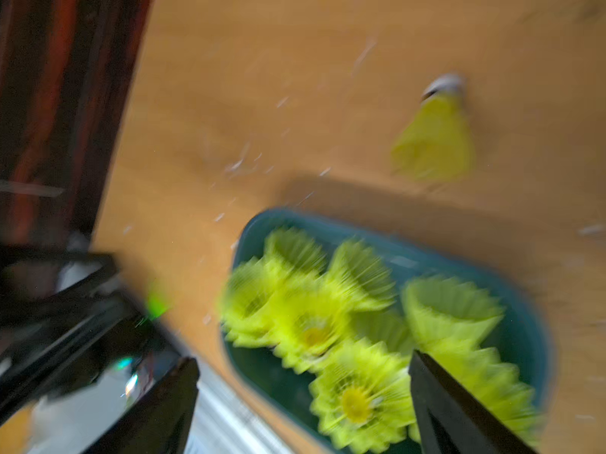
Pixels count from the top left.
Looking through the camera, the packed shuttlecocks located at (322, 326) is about 8.6 inches away.
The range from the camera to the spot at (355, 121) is 10.8 inches.
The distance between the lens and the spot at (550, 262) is 7.8 inches.
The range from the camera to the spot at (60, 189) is 20.2 inches.
